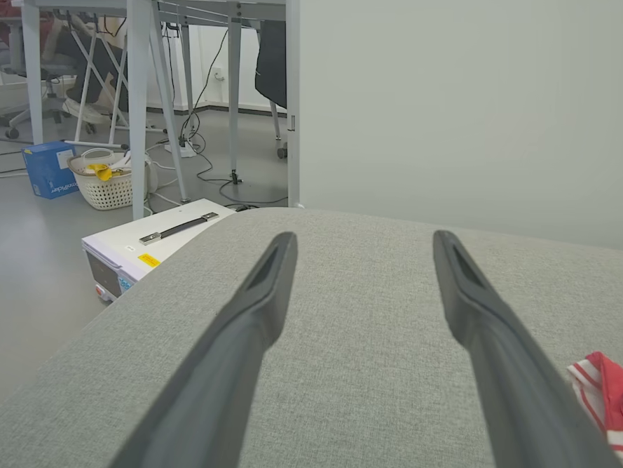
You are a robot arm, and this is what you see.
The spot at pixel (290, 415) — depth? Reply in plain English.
It's about 23.3cm away.
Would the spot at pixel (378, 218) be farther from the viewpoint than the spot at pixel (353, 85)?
nope
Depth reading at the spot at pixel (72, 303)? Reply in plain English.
That's 84.7cm.
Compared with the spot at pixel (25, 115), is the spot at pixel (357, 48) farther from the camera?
nope
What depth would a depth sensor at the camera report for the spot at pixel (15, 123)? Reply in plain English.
193.7cm or so.
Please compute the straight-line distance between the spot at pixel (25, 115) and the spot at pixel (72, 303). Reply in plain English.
Approximately 172.4cm.
